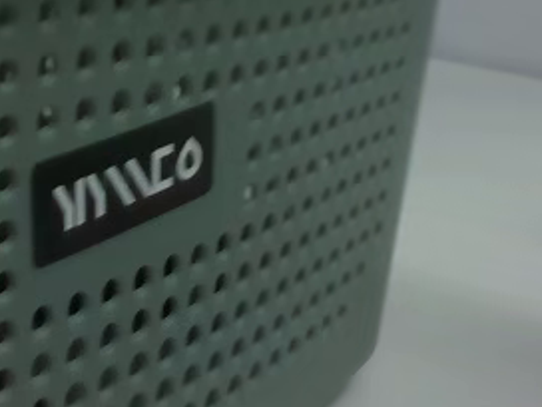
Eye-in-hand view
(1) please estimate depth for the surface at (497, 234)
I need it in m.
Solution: About 0.56 metres from the camera.
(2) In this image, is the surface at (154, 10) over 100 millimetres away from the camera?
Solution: Yes
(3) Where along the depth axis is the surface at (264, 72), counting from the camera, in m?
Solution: 0.28 metres or so.
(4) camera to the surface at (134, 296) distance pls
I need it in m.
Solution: The surface at (134, 296) sits about 0.26 metres away.
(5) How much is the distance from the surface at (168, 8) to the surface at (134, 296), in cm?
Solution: They're about 6 centimetres apart.
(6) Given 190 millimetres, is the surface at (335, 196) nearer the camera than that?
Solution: No
